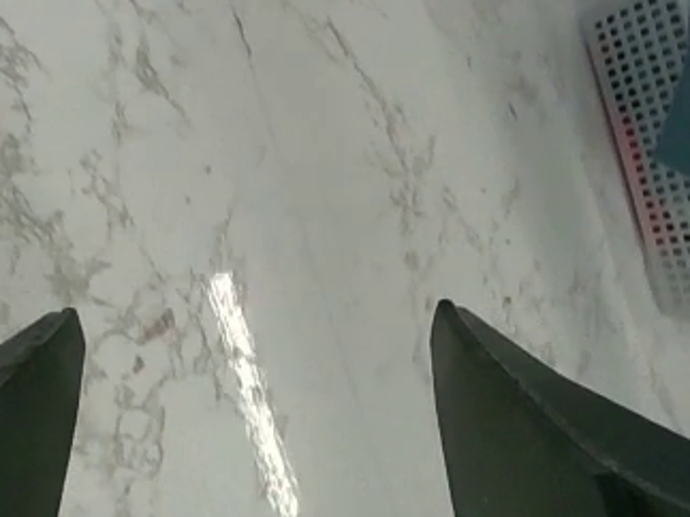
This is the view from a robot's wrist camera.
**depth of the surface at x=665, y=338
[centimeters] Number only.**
75

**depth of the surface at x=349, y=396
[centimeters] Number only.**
50

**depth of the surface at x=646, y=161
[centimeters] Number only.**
71

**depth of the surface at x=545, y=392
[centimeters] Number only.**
11

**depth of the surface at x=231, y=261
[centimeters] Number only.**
46

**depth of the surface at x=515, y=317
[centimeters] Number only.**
62

